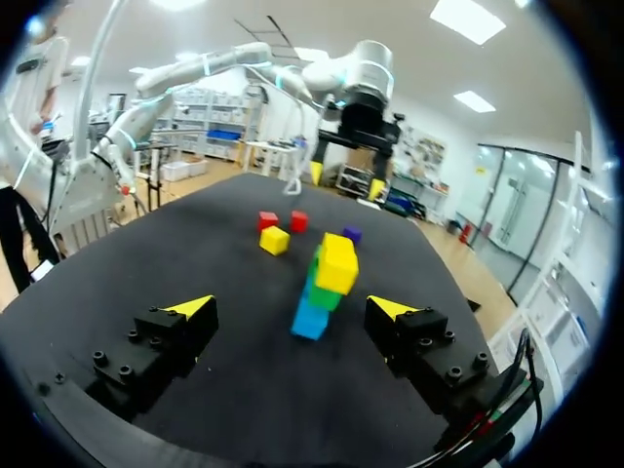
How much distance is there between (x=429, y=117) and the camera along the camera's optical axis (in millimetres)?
3331

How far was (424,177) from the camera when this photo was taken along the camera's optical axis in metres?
3.850

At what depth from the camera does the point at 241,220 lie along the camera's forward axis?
39.7 centimetres

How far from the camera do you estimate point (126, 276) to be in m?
0.187

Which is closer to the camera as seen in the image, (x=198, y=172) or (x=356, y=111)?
(x=356, y=111)

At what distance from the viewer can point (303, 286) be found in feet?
0.896

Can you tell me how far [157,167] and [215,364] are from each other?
5.153 ft

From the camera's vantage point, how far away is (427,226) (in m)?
3.528

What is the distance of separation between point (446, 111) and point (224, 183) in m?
4.938

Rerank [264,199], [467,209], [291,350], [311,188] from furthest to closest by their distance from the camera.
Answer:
[467,209], [311,188], [264,199], [291,350]

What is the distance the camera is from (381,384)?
0.150 metres

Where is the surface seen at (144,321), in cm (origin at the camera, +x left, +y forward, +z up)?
(5.9, 5.7, -3.6)

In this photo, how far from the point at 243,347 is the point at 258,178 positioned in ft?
1.990

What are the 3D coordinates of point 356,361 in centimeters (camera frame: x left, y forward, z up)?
(-6.1, 17.7, -14.2)

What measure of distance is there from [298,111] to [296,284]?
4.363 m

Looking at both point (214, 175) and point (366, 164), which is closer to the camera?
point (214, 175)

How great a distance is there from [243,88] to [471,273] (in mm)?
5627

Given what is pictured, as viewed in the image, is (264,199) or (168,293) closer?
(168,293)

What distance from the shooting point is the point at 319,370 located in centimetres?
16.3

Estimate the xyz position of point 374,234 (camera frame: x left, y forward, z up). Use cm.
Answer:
(-19.4, 49.7, -2.0)

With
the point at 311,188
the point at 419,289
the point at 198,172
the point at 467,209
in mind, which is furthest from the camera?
the point at 467,209

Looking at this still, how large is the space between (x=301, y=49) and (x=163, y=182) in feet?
10.744

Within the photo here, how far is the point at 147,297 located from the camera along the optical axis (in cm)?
17.8
